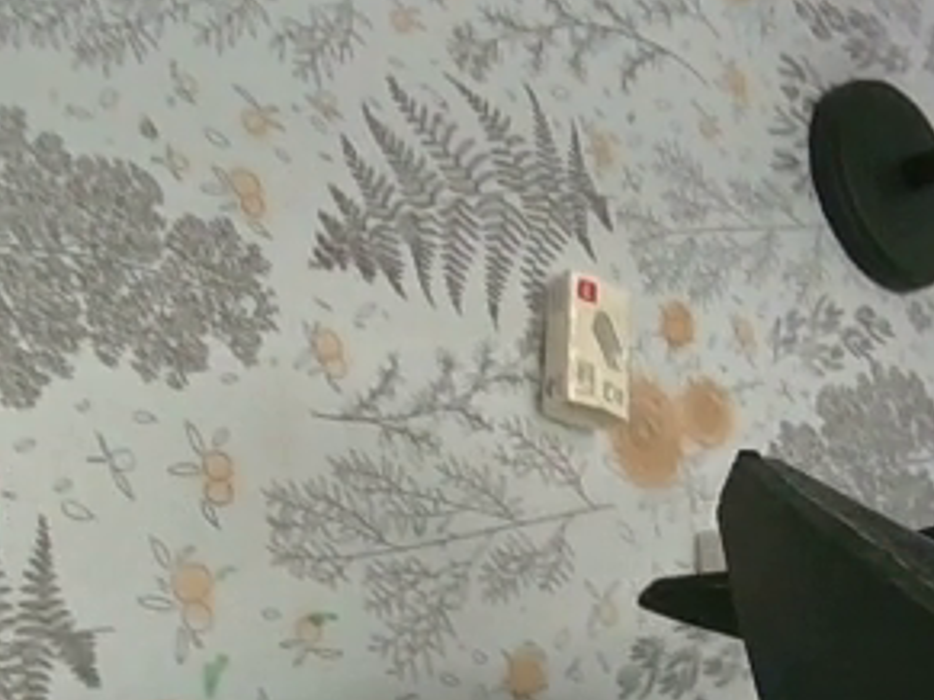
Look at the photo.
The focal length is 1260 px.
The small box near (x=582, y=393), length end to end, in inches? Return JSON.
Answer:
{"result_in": 2.3}
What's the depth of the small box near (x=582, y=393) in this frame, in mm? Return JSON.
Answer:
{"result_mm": 460}
